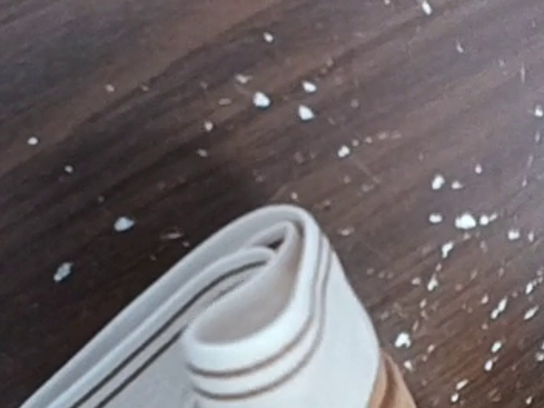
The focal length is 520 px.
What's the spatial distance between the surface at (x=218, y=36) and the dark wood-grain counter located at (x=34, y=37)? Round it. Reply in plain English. The estimated distance from the dark wood-grain counter located at (x=34, y=37) to the surface at (x=218, y=36) is 5cm.
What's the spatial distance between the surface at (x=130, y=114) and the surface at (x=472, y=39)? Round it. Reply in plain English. The estimated distance from the surface at (x=472, y=39) to the surface at (x=130, y=114) is 11cm.
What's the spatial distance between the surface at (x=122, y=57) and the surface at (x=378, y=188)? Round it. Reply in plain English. The estimated distance from the surface at (x=378, y=188) to the surface at (x=122, y=57) is 8cm.
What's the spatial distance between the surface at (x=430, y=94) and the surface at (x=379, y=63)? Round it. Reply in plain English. The estimated distance from the surface at (x=379, y=63) to the surface at (x=430, y=94) is 2cm.
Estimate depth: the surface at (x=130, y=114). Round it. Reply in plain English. Judging by eye, the surface at (x=130, y=114) is 12cm from the camera.
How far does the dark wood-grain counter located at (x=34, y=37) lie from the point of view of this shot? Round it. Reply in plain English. The z-distance from the camera to the dark wood-grain counter located at (x=34, y=37) is 12cm.
